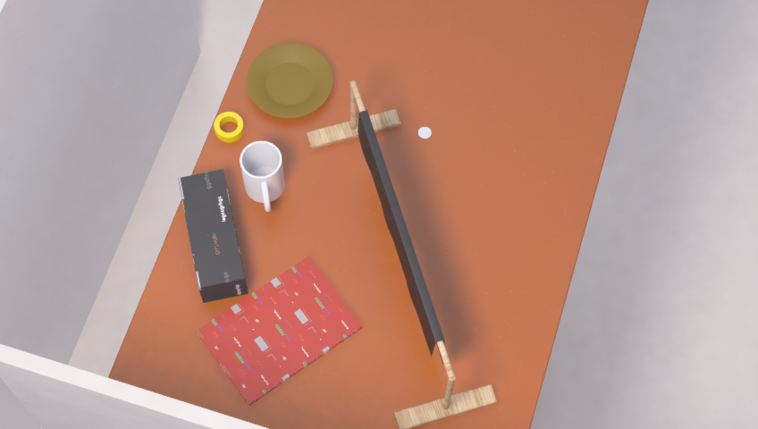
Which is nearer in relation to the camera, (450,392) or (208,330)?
(450,392)

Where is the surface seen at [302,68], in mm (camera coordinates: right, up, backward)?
(-134, 257, -2389)

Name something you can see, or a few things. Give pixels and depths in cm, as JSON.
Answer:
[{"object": "box", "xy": [213, 236], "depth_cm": 218.6}, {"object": "plate", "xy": [290, 79], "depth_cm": 238.0}]

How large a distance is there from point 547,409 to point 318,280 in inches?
35.27

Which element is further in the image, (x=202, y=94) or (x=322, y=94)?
(x=202, y=94)

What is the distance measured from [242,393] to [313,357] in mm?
126

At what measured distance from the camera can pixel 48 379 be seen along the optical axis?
163.8 centimetres

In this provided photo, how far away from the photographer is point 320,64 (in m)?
2.382

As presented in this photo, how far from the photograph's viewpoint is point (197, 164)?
231.6cm

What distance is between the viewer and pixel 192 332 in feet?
7.201

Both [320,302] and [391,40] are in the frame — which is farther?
[391,40]

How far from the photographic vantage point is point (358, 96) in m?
2.178

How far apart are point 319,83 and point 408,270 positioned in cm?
44.9

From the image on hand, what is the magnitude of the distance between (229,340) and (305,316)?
12.8 centimetres

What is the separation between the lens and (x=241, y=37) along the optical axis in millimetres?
3289

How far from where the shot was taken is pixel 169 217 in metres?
3.096

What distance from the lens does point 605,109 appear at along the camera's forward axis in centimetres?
236.8

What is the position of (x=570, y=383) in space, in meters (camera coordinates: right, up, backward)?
(0.416, -0.367, -2.949)
